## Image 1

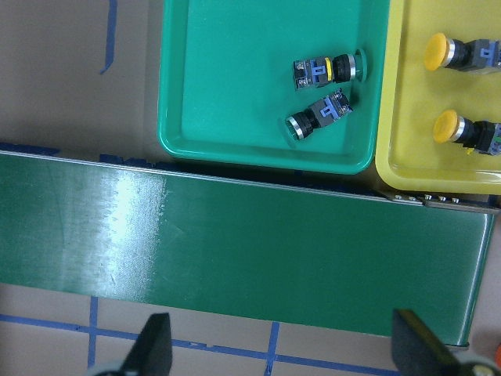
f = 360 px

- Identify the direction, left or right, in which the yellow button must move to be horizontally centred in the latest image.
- Left.
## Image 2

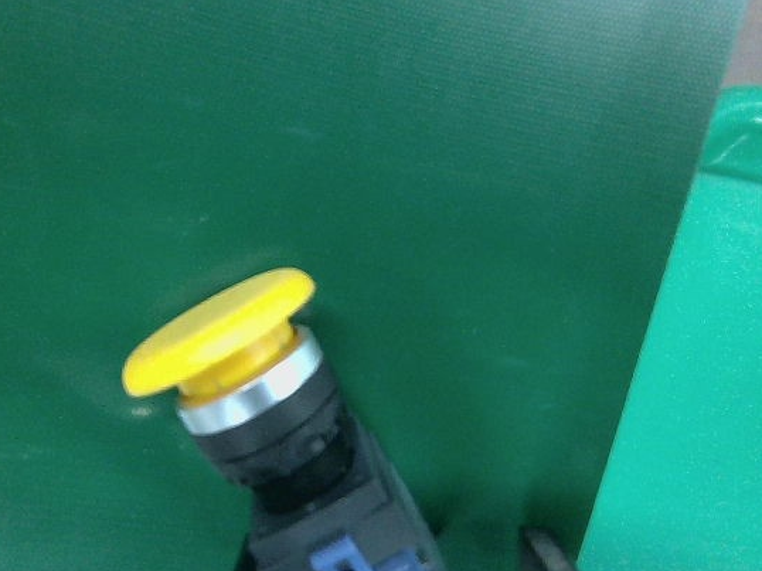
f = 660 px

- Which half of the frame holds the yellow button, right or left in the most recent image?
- Left.
